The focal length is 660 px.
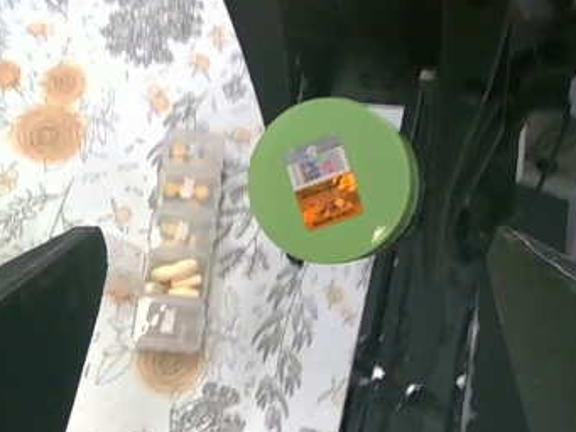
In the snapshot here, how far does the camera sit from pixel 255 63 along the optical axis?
0.241m

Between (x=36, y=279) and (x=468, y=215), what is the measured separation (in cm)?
39.5

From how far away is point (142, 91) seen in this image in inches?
18.52

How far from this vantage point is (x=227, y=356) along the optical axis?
40.9 centimetres

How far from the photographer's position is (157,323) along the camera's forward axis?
0.388 m

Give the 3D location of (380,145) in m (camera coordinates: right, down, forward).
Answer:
(0.027, -0.020, 0.190)

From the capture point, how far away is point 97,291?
149 mm

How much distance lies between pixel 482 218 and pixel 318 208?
0.306 metres

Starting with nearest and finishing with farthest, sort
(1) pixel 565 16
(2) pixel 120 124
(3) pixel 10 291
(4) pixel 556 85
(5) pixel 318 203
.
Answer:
(3) pixel 10 291, (5) pixel 318 203, (1) pixel 565 16, (4) pixel 556 85, (2) pixel 120 124

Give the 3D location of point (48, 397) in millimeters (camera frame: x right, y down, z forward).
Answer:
(-43, 32, 122)

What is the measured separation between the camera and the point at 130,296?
1.356 ft

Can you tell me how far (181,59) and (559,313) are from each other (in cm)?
41.8

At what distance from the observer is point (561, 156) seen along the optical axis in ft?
1.703

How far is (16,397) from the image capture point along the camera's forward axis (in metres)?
0.108

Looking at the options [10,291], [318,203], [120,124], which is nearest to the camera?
[10,291]

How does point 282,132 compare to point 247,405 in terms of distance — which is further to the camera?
point 247,405

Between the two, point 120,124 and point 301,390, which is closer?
point 301,390

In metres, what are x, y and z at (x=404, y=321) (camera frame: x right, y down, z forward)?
(0.078, 0.069, 0.445)

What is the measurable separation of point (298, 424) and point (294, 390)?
19 mm

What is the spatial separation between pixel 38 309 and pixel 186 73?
0.388 metres

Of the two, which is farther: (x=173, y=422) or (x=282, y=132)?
(x=173, y=422)

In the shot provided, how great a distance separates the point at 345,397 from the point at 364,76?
21.9 cm

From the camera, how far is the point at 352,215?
0.193 meters
